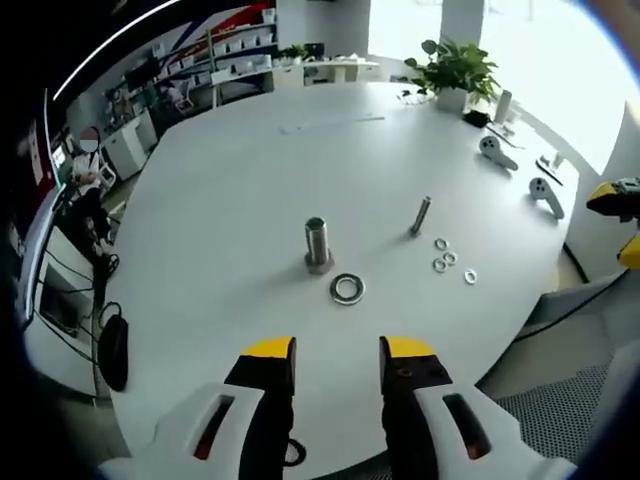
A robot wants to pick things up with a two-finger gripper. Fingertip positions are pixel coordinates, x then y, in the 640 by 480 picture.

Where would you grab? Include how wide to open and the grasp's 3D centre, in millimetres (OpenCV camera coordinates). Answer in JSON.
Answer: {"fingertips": [[299, 265], [335, 228]], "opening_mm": 56, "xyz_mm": [-15, 2, 209]}

